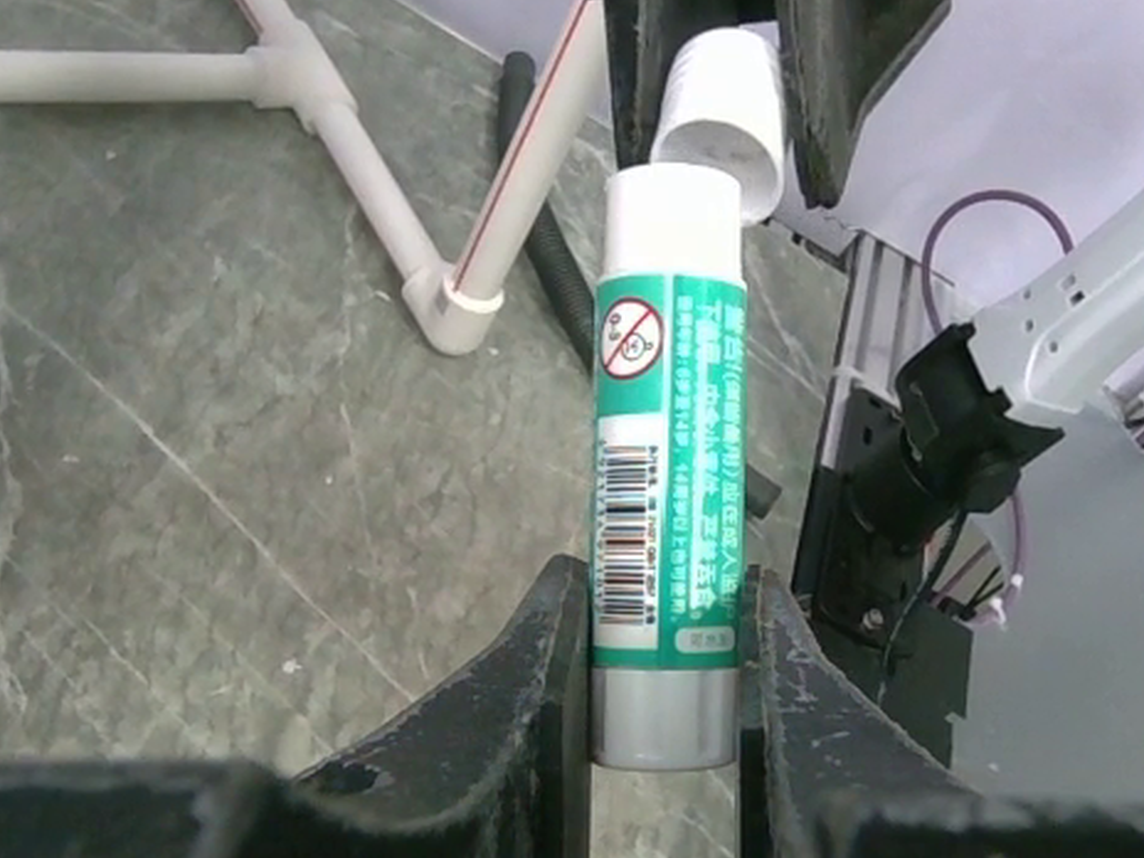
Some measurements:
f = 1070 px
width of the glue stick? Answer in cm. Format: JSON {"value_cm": 1.8}
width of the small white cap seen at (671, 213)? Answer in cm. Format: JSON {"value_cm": 1.6}
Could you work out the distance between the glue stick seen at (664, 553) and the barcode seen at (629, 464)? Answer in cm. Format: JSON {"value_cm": 1.1}
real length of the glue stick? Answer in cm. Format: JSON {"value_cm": 7.3}
